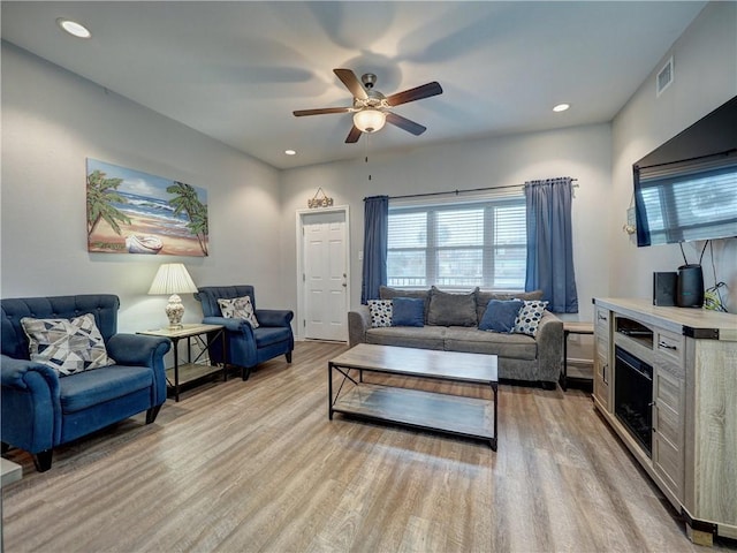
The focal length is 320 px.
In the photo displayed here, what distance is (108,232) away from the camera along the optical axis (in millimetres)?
2926

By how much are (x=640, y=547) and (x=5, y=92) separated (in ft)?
15.0

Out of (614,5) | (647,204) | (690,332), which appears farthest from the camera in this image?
(647,204)

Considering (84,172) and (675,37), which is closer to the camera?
(675,37)

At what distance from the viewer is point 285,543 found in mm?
1394

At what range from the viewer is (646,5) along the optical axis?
6.75 feet

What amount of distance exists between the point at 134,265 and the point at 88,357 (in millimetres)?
1114

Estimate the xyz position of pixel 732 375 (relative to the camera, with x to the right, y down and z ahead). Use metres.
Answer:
(1.53, 0.41, 1.36)

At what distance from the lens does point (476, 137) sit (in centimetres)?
411

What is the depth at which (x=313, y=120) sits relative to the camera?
355 cm

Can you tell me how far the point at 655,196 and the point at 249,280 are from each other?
14.5 ft

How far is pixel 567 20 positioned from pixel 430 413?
114 inches

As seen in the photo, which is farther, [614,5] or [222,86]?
[222,86]

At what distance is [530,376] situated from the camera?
3.10 m

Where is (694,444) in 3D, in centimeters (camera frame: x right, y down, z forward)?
(142, 73, 141)

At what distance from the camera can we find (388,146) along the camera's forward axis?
4.39 meters

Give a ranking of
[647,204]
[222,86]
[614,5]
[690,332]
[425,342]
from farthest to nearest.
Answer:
[425,342] > [222,86] > [647,204] > [614,5] > [690,332]

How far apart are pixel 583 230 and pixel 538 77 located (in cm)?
187

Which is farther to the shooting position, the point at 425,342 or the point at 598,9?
the point at 425,342

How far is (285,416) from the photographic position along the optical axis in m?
2.56

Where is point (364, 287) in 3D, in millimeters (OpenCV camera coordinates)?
(-58, 157, 4656)

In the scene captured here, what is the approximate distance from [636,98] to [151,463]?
15.9ft

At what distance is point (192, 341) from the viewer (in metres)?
3.67
